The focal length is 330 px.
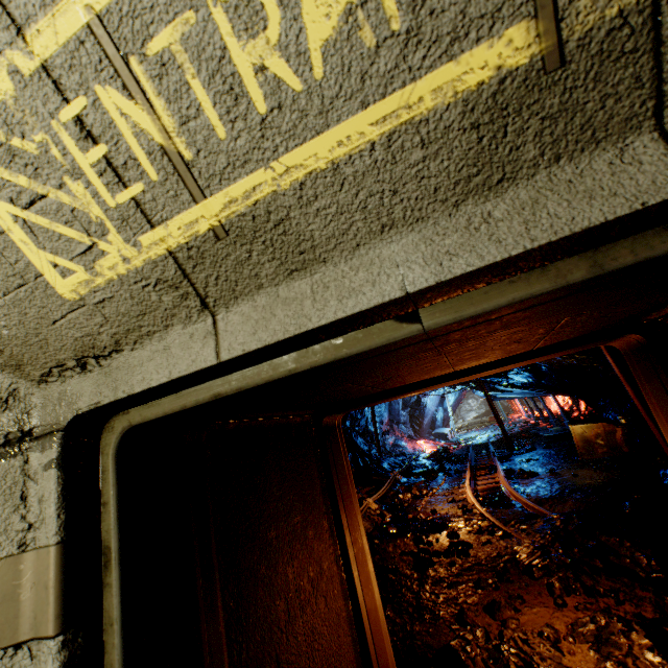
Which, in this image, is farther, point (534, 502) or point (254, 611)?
point (534, 502)

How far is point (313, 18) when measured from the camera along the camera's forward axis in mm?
492

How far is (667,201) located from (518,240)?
0.20m

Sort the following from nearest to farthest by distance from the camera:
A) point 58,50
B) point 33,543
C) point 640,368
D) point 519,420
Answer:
point 58,50, point 33,543, point 640,368, point 519,420

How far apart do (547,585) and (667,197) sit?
4.68 meters

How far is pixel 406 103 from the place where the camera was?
1.73 ft

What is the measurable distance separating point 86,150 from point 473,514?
26.5 ft

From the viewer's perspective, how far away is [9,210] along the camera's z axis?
2.31ft

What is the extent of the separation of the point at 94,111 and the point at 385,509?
9.87 m

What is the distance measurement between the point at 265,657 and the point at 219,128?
175 cm

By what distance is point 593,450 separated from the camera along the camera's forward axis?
8969 millimetres

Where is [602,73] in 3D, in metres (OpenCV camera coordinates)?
(0.39, -0.37, 0.48)

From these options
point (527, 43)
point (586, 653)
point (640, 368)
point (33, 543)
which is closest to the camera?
point (527, 43)

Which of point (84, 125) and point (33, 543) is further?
point (33, 543)

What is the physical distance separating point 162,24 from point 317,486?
2.11m

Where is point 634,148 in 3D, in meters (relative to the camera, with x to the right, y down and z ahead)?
(0.46, -0.28, 0.51)

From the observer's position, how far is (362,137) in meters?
0.56

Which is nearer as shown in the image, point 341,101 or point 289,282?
point 341,101

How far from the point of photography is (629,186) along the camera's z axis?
0.50m

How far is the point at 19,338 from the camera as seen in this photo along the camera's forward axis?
0.88m

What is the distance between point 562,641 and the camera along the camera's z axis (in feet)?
9.64

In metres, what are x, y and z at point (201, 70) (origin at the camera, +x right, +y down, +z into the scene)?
(-0.21, -0.43, 0.54)

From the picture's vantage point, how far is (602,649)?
8.84ft
